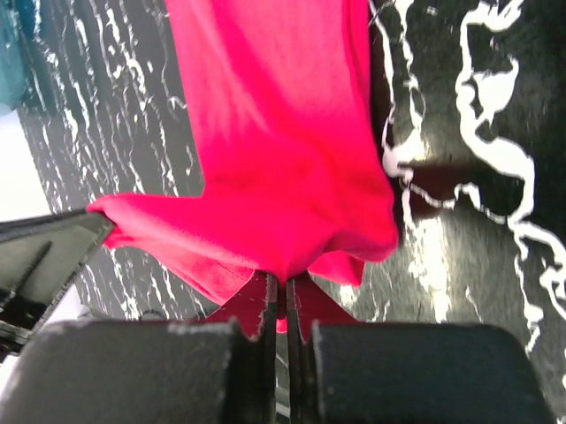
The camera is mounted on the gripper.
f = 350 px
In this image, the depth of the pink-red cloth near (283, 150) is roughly 0.202 metres.
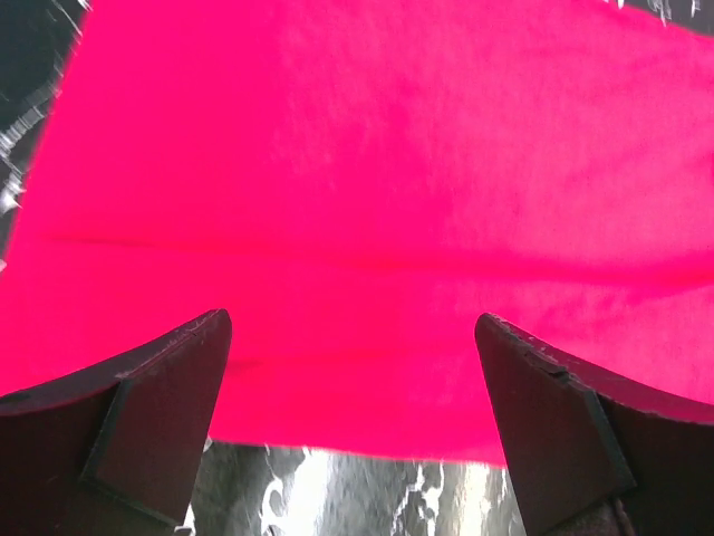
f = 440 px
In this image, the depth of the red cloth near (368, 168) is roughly 0.240 metres.
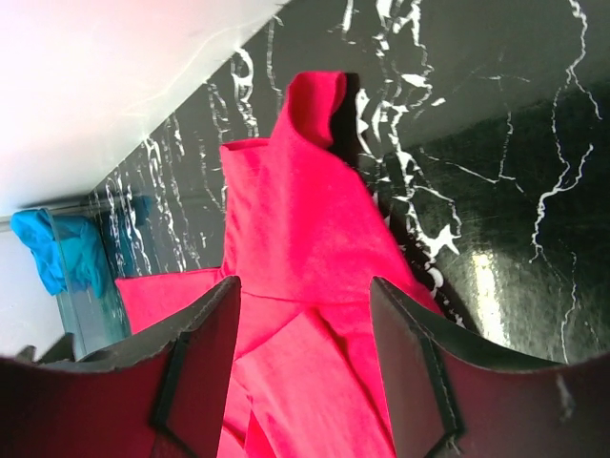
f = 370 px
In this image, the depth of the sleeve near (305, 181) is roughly 0.220 metres.
